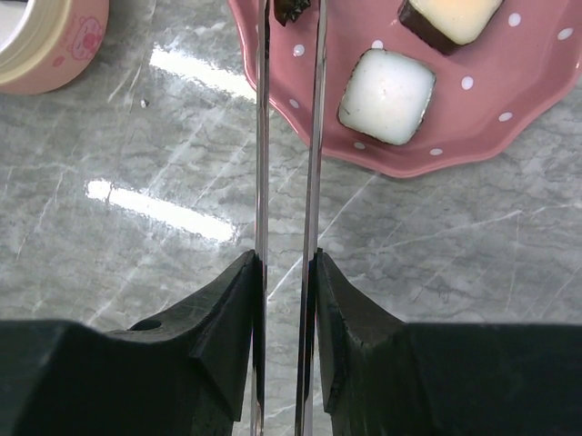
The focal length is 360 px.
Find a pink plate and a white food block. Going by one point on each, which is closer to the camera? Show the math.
Pink plate: pixel (506, 77), depth ≈ 20.3 cm
White food block: pixel (388, 91), depth ≈ 18.1 cm
Compare the depths: 18.1 < 20.3
Closer: white food block
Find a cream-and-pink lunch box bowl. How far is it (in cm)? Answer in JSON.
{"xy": [51, 38], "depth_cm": 17.5}
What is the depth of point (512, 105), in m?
0.201
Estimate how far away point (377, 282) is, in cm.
23.6
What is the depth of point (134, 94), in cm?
22.1
